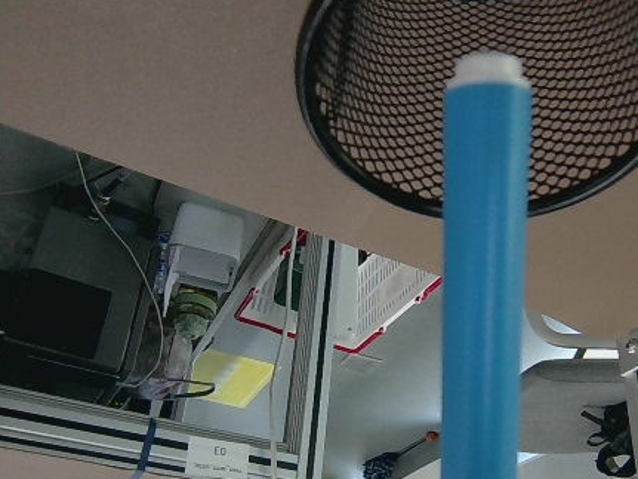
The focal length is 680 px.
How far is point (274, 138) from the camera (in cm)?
31.5
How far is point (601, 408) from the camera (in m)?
1.636
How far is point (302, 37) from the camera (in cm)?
15.4
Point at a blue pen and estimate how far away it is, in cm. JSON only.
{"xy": [489, 89], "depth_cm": 9.0}
